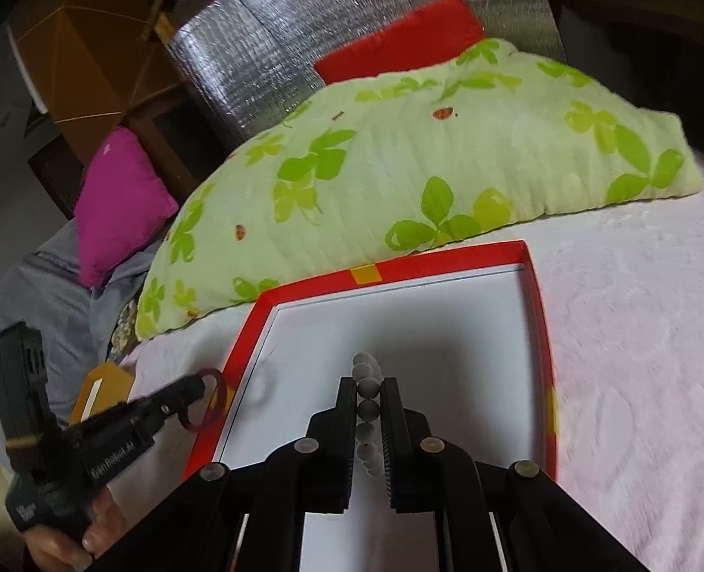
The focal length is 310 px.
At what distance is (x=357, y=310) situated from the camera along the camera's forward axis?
270 mm

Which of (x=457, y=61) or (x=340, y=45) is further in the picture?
(x=340, y=45)

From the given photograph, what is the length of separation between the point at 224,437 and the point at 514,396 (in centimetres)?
24.6

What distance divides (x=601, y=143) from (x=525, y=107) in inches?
3.02

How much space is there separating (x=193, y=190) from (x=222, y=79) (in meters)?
0.356

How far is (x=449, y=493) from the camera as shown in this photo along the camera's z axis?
51 mm

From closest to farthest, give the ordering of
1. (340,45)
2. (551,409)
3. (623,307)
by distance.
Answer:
1. (551,409)
2. (623,307)
3. (340,45)

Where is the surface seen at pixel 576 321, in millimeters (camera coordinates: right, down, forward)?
(156, 22, 170)

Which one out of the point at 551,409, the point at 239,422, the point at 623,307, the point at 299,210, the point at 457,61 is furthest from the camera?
the point at 457,61

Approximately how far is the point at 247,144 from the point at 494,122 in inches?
15.36

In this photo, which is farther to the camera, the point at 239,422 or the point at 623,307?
the point at 239,422

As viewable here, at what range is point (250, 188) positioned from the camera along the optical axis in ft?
1.148

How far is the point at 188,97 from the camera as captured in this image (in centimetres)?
76.2

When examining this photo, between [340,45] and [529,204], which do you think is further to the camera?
[340,45]

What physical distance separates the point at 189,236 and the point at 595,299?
0.477m

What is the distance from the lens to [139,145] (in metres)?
0.629

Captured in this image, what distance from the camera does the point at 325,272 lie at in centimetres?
31.5

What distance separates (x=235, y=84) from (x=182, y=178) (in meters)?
0.320

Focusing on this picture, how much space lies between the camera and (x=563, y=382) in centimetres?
15.0

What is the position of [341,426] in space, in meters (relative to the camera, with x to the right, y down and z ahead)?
(-0.003, 0.039, 0.080)

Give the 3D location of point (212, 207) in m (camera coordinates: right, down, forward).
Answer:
(-0.190, -0.109, 0.380)

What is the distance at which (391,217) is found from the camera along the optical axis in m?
0.272

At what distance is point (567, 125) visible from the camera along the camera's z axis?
193 millimetres
